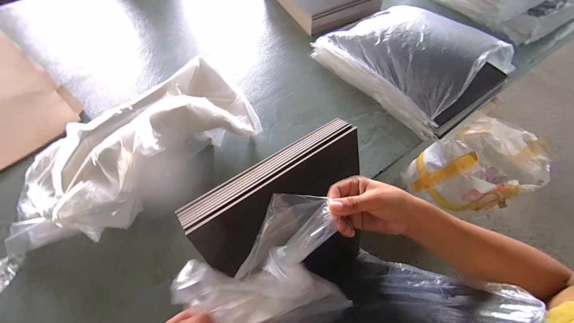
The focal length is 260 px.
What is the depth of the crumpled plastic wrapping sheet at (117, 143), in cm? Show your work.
Edge pixels: (6, 251), (236, 86)
Actual size ≈ 53.4 cm
Apparent size = √((236 - 6)² + (251 - 86)²) = 283 px
Distance from the camera = focal length · actual size / apparent size = 260 · 53.4 / 283 = 49.1 cm
